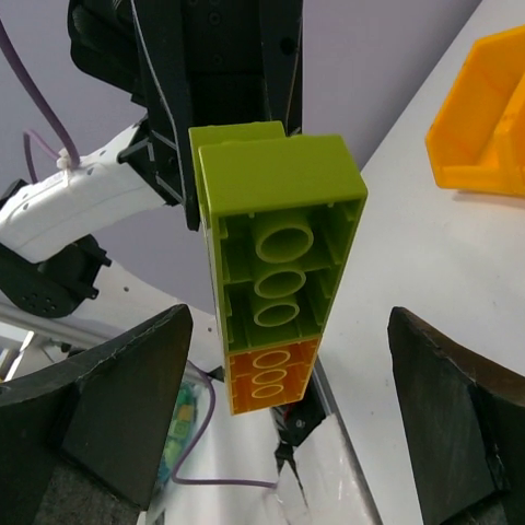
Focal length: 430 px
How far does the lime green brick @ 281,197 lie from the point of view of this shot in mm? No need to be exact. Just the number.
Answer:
81
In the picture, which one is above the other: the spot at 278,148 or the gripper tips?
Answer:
the spot at 278,148
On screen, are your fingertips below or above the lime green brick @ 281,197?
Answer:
below
